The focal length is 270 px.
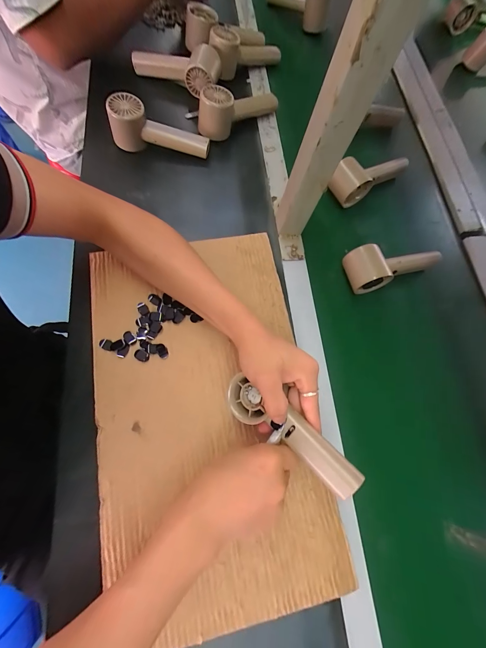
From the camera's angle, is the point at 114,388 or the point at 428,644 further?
the point at 428,644

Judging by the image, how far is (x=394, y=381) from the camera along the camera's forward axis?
0.499 metres

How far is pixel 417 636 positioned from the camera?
16.96 inches

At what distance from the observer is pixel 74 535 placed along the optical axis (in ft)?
1.008

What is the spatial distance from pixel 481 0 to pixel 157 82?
76.4 centimetres

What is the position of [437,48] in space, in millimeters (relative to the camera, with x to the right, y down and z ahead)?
(536, -759, 754)

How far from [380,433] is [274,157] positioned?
54.9 cm

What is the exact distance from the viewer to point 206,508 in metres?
0.252

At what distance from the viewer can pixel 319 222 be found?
1.608ft

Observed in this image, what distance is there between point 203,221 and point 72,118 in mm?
425

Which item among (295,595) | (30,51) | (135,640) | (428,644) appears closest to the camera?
(135,640)

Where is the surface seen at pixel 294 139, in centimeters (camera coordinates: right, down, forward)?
(15.3, -54.8, 81.6)

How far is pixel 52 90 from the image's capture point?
0.576 metres

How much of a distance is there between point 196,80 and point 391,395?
67.5cm

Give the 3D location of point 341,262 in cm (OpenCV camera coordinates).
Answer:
(16.0, -10.0, 44.6)

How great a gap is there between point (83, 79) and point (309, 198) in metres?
0.575

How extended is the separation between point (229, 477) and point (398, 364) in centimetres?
37.4

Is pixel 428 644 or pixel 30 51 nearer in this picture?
pixel 428 644

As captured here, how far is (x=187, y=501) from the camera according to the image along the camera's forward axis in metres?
0.255

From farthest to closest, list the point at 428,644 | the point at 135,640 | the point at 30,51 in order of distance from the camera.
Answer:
the point at 30,51 → the point at 428,644 → the point at 135,640

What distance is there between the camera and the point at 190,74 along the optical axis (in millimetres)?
491

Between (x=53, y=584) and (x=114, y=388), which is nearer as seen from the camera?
(x=114, y=388)

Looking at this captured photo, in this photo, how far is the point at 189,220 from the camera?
0.530 metres
